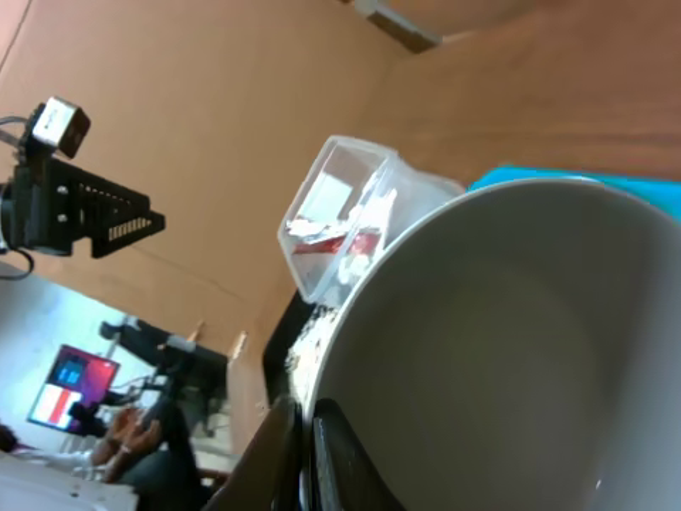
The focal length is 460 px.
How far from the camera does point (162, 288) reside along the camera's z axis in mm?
1072

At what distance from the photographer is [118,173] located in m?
0.983

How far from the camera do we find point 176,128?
98.9 cm

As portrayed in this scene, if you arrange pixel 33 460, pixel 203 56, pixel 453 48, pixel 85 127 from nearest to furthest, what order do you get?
1. pixel 85 127
2. pixel 33 460
3. pixel 453 48
4. pixel 203 56

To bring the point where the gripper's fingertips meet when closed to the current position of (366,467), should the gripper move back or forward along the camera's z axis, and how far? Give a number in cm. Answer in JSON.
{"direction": "back", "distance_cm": 2.9}

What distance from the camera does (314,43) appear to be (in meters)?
1.021

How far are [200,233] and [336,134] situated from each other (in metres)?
0.397

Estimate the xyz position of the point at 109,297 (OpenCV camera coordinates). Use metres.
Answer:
(-0.546, 0.099, 1.048)

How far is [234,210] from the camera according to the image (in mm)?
1069

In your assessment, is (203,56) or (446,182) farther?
(203,56)

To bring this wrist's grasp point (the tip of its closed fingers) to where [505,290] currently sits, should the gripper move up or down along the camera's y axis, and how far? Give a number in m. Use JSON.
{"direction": "up", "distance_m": 0.025}

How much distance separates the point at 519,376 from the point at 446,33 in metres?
0.875

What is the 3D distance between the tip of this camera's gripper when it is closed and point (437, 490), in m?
0.063

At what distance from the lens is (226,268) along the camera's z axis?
3.601ft

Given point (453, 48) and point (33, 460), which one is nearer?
point (33, 460)

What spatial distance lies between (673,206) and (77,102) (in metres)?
1.028

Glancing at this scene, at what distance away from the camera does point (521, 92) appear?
51.1cm

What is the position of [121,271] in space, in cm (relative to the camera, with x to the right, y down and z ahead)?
(-51.3, 3.8, 103.8)

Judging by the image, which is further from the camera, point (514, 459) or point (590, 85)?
point (590, 85)

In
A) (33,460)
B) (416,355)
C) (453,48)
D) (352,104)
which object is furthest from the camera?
(352,104)

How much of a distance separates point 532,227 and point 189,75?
100.2 centimetres

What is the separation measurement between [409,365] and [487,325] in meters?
0.025

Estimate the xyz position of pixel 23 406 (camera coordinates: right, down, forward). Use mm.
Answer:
(-2497, 1192, 3420)

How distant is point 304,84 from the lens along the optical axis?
103.9cm

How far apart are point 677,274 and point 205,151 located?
1008mm

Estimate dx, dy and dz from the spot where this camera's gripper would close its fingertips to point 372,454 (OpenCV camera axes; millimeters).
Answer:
(16, 21, 35)

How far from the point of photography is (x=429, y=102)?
71.9cm
